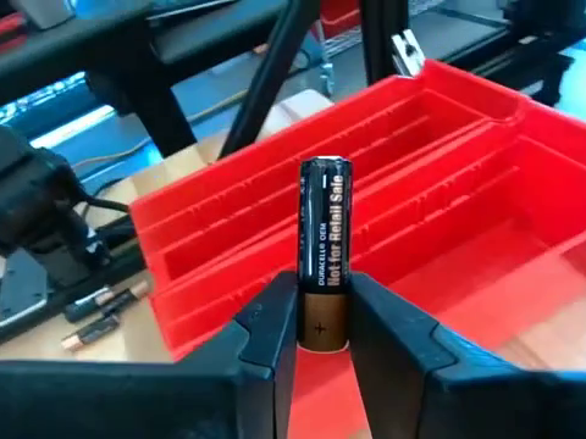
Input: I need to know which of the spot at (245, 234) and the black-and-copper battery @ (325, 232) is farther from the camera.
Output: the spot at (245, 234)
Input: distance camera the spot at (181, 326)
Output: around 24.8 centimeters
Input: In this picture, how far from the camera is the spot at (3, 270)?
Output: around 42.7 centimeters
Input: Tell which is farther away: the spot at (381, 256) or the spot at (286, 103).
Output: the spot at (286, 103)
